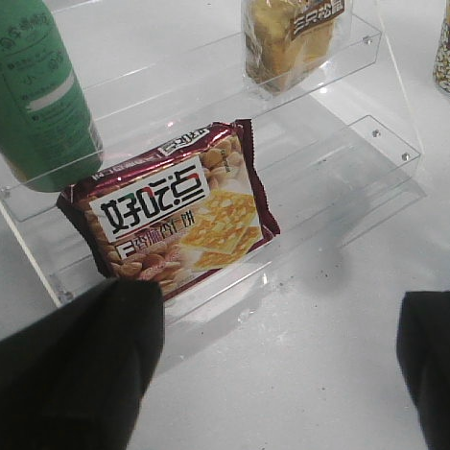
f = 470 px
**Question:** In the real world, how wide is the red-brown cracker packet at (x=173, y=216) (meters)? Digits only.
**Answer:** 0.14

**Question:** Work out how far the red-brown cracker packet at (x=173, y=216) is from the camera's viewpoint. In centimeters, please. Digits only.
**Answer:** 34

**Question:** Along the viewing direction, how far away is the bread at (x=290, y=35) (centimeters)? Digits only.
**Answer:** 37

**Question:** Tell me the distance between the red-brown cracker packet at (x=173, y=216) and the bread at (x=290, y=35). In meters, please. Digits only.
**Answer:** 0.17

